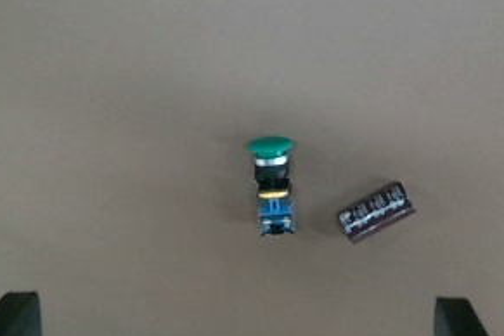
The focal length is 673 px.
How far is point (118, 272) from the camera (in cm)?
60.2
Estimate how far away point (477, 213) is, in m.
0.591
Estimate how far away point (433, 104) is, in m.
0.581
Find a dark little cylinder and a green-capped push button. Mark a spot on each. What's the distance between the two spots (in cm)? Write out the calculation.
Dark little cylinder: at (376, 212), depth: about 56.8 cm
Green-capped push button: at (272, 187), depth: about 55.7 cm
Difference in the image plane: about 9.0 cm
Depth difference = 56.8 - 55.7 = 1.1 cm
Straight-line distance = sqrt(difference in the image plane^2 + depth difference^2) = sqrt(9.0^2 + 1.1^2) = 9.1 cm
